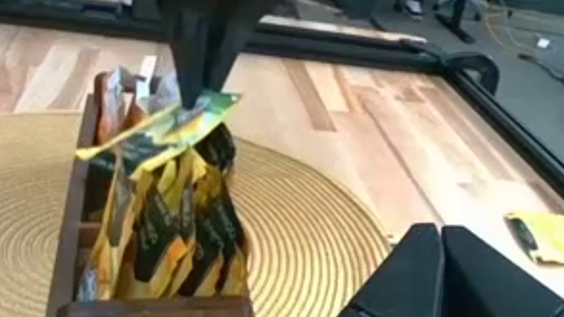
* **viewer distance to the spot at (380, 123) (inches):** 24.1
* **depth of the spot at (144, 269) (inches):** 10.1
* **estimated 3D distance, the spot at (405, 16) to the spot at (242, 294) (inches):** 180.5
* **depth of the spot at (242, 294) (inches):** 10.0
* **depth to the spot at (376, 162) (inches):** 20.9
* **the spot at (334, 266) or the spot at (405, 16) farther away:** spot at (405, 16)
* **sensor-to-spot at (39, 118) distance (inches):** 20.3
